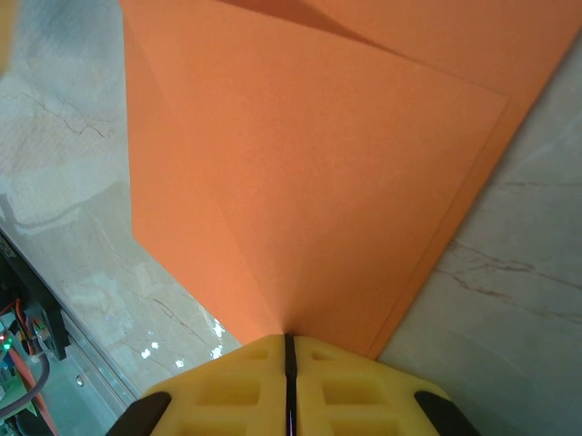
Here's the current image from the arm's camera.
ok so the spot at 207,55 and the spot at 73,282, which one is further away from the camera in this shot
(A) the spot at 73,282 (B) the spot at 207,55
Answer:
A
